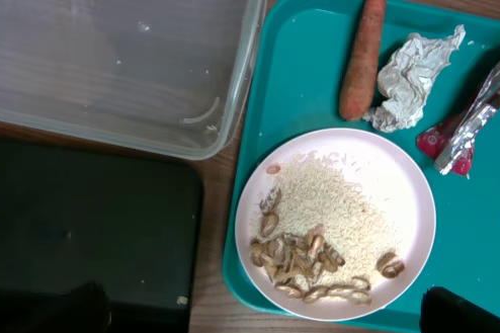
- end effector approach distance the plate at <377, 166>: 21 centimeters.
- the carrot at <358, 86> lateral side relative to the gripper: Right.
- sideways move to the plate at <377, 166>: Right by 10 centimeters.
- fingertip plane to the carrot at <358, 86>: 21 centimeters.
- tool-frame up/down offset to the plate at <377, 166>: Down by 5 centimeters.
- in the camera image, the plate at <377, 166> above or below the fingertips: Above.
